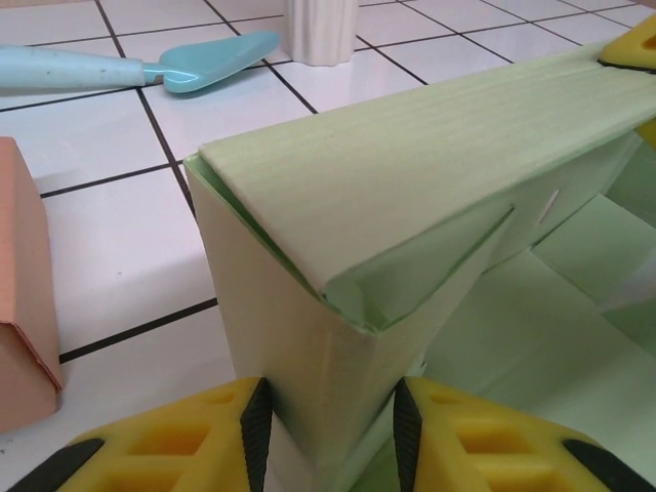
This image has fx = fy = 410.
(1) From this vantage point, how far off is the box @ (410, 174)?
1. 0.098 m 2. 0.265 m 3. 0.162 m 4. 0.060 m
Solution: 4. 0.060 m
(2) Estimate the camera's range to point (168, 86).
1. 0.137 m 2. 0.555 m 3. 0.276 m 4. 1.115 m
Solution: 3. 0.276 m
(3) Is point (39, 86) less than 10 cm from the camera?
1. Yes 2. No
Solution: 2. No
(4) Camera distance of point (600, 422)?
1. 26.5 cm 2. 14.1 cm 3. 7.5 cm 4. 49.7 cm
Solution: 2. 14.1 cm
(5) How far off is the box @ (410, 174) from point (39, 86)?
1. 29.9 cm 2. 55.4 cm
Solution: 1. 29.9 cm
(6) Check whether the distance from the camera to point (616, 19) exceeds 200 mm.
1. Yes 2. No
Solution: 1. Yes
